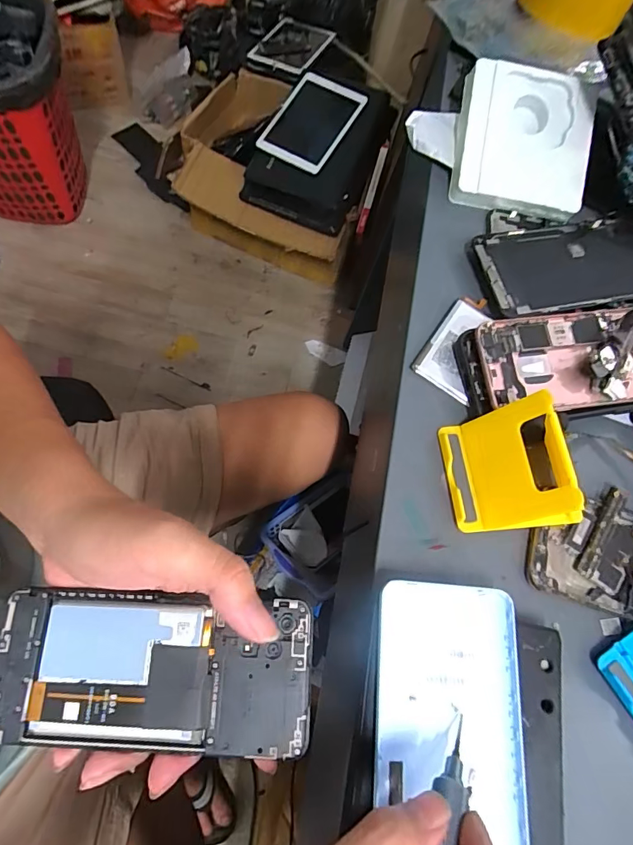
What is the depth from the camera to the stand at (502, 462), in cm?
25.9
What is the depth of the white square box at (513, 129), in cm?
33.4
